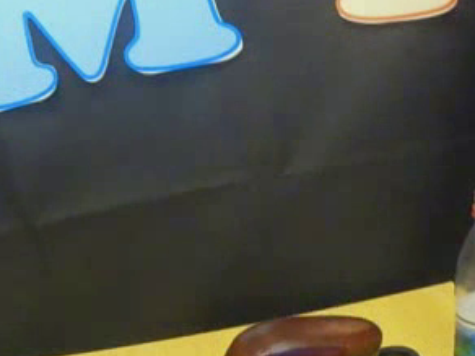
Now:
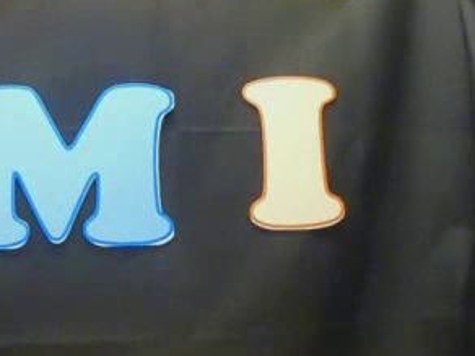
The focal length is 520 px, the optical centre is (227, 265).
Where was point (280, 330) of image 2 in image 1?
[400, 151]
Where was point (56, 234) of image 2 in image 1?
[91, 71]
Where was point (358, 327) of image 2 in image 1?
out of view
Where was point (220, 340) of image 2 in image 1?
[330, 179]
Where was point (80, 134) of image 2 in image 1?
out of view
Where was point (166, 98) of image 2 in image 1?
out of view
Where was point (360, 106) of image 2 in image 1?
out of view
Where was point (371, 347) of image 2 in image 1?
out of view
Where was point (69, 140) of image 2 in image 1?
out of view
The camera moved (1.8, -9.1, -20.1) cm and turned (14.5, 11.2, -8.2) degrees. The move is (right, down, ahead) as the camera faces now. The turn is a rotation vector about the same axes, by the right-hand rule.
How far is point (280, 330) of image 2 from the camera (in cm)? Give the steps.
Match in image 1: (400, 151)
Lens distortion: too large to triangulate
Depth by eye ≈ 89.6 cm
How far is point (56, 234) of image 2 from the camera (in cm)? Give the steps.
Match in image 1: (91, 71)
Lens distortion: too large to triangulate
Depth by eye ≈ 81.1 cm
